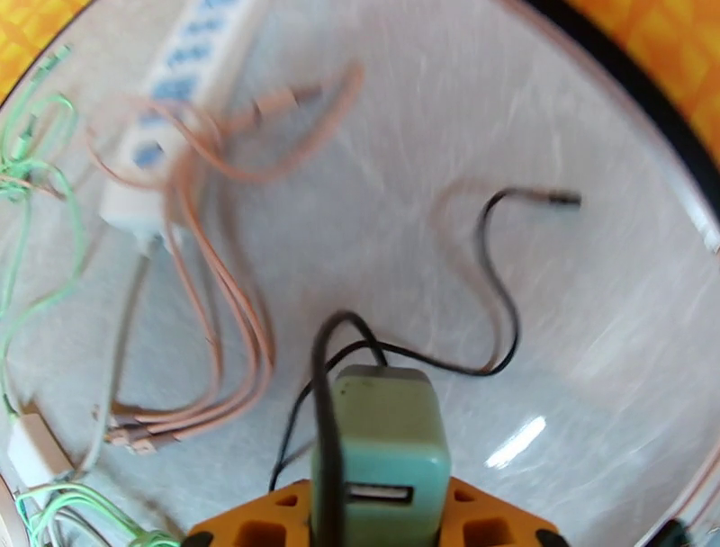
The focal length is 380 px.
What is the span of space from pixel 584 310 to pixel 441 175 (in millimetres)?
96

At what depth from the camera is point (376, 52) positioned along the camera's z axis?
0.603 ft

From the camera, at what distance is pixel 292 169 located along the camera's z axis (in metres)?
0.178

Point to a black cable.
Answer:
(490, 270)

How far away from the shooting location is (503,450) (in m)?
0.159

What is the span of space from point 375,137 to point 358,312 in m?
0.087

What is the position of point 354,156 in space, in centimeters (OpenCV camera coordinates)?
(-1.0, -6.7, 17.7)

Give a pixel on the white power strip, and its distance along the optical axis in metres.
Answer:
[171, 99], 0.156 metres

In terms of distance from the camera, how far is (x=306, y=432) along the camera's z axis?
0.165m

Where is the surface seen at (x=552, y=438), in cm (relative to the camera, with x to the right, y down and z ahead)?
(8.6, 7.0, 15.8)

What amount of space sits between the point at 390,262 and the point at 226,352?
0.289 feet

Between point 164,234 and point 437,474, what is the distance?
0.534ft

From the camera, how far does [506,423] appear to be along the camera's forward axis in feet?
0.528

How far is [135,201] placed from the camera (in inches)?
5.93

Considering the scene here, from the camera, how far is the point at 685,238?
164mm

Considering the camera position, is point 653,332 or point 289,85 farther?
point 289,85

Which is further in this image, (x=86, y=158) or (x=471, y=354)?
(x=86, y=158)

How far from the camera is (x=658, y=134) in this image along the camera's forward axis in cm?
17.2
